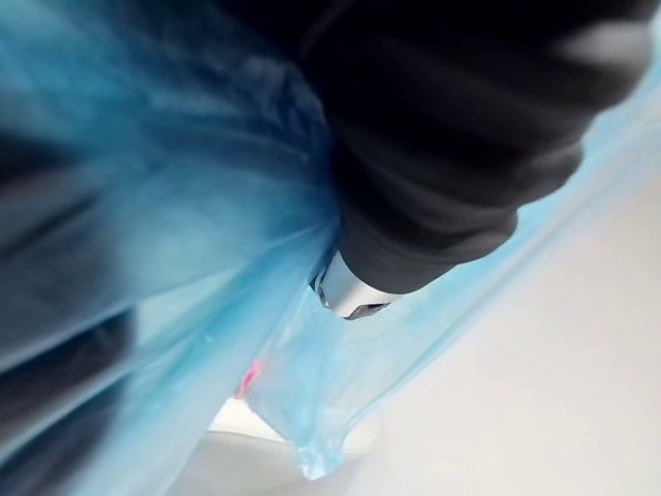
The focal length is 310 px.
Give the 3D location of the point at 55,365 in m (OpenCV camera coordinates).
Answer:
(-0.074, 0.028, 0.081)

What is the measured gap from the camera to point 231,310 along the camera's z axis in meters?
0.113

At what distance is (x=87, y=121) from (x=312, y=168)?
57mm

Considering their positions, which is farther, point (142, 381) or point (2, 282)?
point (142, 381)

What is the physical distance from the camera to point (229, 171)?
0.089 metres

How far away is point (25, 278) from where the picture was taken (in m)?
0.071

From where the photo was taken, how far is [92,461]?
97 millimetres

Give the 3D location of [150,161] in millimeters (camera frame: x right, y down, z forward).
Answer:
(-48, -25, 80)

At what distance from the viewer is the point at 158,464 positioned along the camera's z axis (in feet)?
0.428

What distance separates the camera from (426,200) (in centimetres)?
6.0

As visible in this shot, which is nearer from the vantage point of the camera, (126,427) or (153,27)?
(153,27)

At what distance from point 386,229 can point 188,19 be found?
0.200ft

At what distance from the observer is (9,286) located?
7.0cm

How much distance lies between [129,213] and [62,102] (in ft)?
0.089

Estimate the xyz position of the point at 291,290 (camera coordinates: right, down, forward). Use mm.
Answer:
(-18, 13, 123)

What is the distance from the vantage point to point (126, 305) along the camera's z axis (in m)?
0.088

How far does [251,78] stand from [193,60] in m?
0.013

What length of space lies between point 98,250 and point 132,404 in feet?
0.189

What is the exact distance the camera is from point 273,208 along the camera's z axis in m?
0.099

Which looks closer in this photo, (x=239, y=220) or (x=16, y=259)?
(x=16, y=259)
